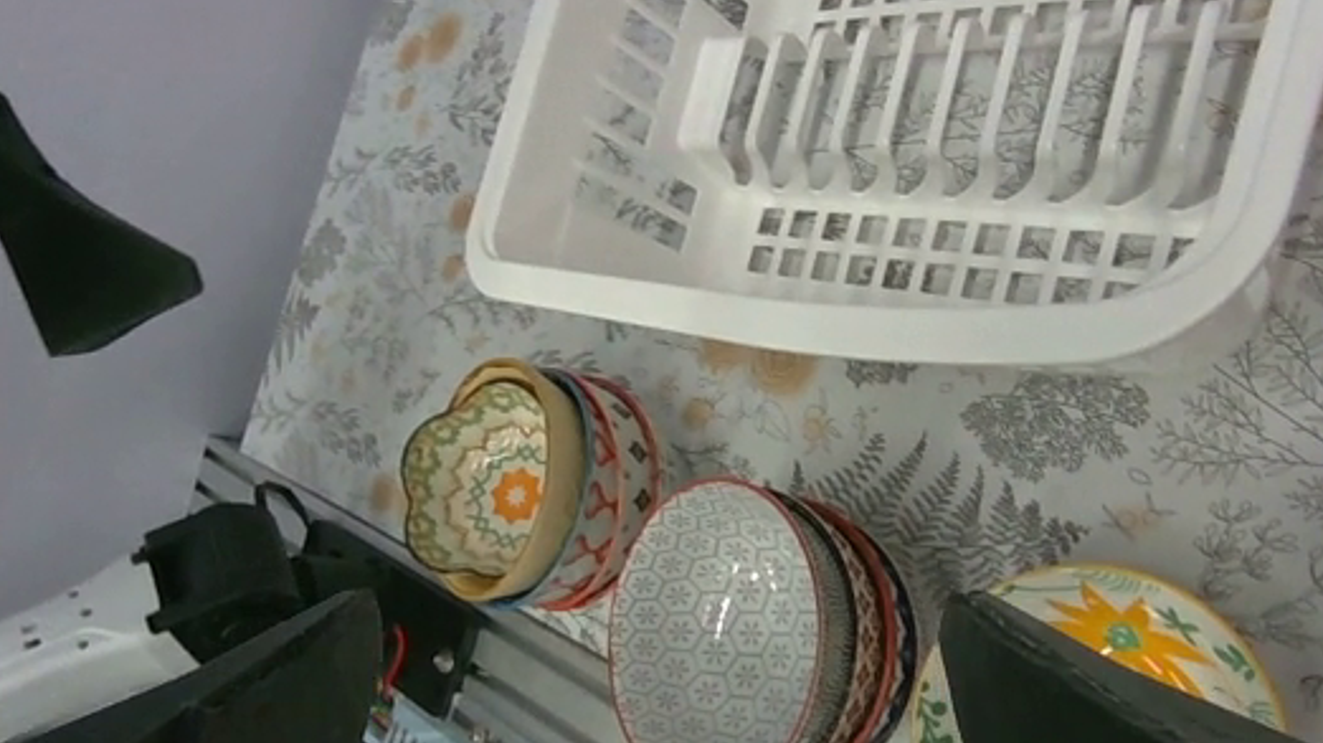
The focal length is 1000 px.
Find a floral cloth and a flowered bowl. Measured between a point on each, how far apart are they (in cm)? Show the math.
Floral cloth: at (1291, 483), depth ≈ 35.5 cm
Flowered bowl: at (472, 465), depth ≈ 51.1 cm
Difference across the image ≈ 32.5 cm
Depth difference = 51.1 − 35.5 = 15.6 cm
Total distance = √(difference across the image² + depth difference²) = √(32.5² + 15.6²) = 36.1 cm
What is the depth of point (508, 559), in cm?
48.4
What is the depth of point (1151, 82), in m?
0.410
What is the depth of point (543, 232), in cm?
44.9
